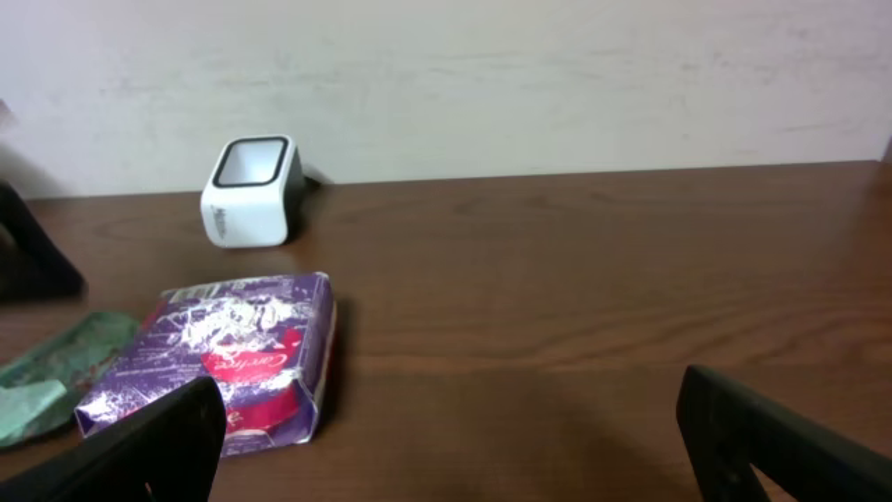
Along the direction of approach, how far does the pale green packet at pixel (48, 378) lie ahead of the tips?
around 14.8 cm

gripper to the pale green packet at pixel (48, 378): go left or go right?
left

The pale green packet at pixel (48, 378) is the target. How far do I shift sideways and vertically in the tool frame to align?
left 24.7 cm; down 11.9 cm

